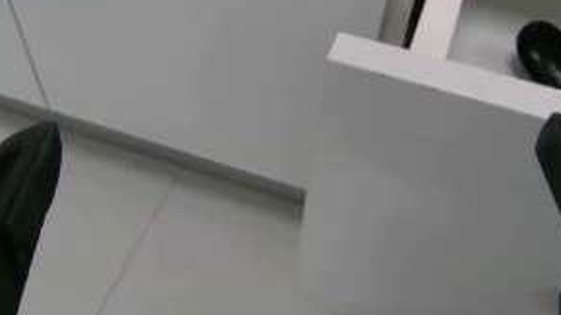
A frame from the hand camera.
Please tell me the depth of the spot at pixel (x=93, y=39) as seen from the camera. 64.2 centimeters or so.
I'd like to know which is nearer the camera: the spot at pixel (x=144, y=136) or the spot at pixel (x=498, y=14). I'd say the spot at pixel (x=498, y=14).
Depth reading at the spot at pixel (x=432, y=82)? Approximately 23.6 centimeters.
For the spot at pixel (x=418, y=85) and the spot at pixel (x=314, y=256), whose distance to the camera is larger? I think the spot at pixel (x=314, y=256).
